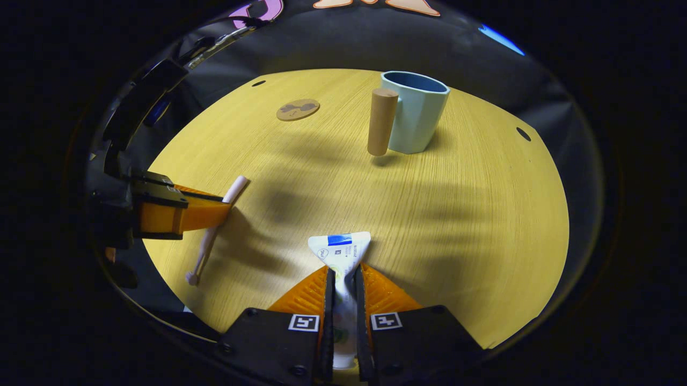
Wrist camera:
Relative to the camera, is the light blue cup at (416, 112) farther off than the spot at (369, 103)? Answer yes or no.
No
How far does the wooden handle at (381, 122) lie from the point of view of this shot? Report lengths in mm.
Looking through the camera, the wooden handle at (381, 122) is about 138 mm away.
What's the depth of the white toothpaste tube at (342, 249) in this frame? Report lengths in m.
The camera is separated from the white toothpaste tube at (342, 249) by 0.134 m.
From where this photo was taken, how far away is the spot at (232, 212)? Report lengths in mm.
In this image, the depth of the spot at (232, 212) is roughly 180 mm.
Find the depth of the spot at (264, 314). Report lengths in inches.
The spot at (264, 314) lies at roughly 2.4 in from the camera.
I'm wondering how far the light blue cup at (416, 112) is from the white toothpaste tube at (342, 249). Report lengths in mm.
The distance of the white toothpaste tube at (342, 249) from the light blue cup at (416, 112) is about 164 mm.
